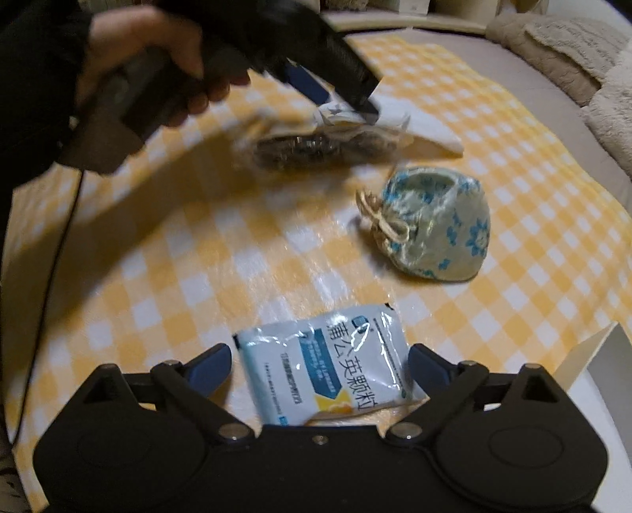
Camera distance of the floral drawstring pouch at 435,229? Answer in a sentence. From the lens, the floral drawstring pouch at 435,229 is about 175 mm away.
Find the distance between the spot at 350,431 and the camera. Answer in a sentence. The spot at 350,431 has a depth from the camera of 57 mm.
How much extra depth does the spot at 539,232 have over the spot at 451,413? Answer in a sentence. The distance from the camera to the spot at 539,232 exceeds that to the spot at 451,413 by 157 mm.
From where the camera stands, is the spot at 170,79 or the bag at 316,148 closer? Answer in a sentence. Out of the spot at 170,79 and the bag at 316,148, closest to the camera is the spot at 170,79.
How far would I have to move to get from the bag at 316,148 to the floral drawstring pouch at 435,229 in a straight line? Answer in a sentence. The real-world distance between the bag at 316,148 and the floral drawstring pouch at 435,229 is approximately 110 mm.
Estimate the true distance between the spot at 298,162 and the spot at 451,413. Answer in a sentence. As the crow flies, the spot at 298,162 to the spot at 451,413 is 211 mm.
